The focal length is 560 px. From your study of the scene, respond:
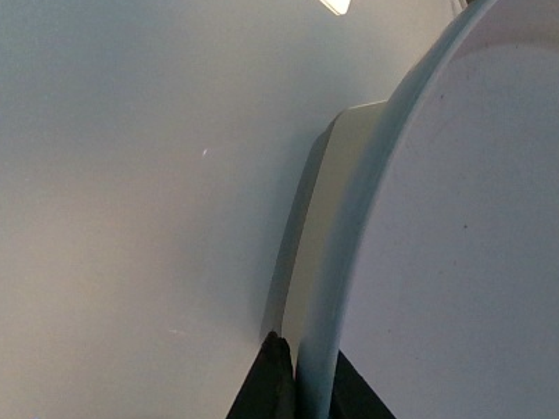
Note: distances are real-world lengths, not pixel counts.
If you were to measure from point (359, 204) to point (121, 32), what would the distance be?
0.360 m

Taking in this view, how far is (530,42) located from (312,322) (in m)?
0.100

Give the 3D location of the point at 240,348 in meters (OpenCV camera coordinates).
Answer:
(-0.032, 0.113, 0.441)

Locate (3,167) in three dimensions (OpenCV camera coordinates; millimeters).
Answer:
(-172, -26, 335)

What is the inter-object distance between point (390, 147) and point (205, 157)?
1.170 feet

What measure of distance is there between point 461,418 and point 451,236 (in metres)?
0.046

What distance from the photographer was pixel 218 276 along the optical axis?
17.03 inches

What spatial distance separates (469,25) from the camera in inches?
3.75

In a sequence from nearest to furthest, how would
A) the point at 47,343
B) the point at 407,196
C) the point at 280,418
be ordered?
1. the point at 280,418
2. the point at 407,196
3. the point at 47,343

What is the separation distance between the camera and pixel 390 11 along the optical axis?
59.9 centimetres

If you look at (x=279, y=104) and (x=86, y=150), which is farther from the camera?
(x=279, y=104)

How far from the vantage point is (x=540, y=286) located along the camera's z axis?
0.155 m

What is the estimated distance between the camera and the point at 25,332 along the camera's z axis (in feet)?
1.102

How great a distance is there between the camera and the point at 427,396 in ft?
0.429

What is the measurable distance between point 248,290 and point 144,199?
11.7 cm

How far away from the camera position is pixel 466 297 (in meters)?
0.138

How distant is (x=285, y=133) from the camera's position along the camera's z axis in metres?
0.488

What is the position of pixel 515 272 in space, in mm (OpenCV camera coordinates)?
(62, 17, 148)

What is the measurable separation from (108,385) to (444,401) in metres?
0.291

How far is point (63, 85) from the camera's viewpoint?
1.198ft

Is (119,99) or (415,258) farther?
(119,99)

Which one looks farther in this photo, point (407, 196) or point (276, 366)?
point (407, 196)

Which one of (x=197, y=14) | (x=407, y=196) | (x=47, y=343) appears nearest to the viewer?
(x=407, y=196)
